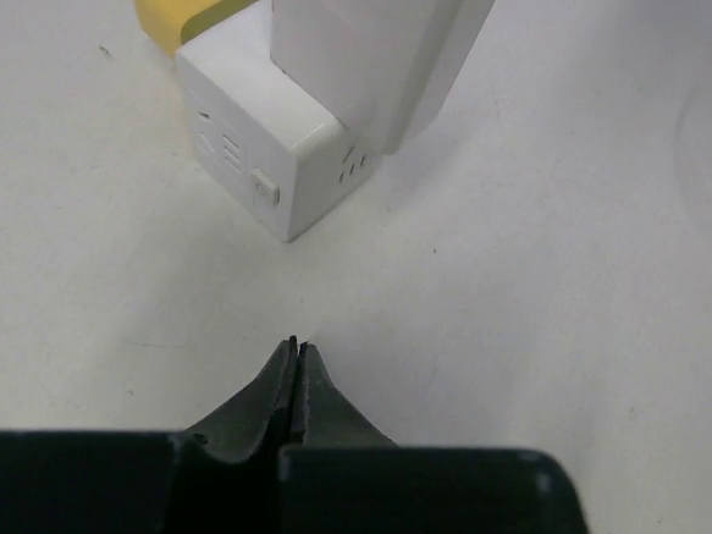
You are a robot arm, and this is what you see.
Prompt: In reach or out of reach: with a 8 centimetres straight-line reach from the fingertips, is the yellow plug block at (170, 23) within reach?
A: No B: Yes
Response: A: No

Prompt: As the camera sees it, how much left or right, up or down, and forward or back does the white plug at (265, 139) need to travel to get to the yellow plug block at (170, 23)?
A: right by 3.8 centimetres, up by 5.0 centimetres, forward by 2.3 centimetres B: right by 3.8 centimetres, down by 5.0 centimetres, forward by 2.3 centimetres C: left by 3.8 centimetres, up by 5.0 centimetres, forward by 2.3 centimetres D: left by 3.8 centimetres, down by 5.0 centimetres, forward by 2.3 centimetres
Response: C: left by 3.8 centimetres, up by 5.0 centimetres, forward by 2.3 centimetres

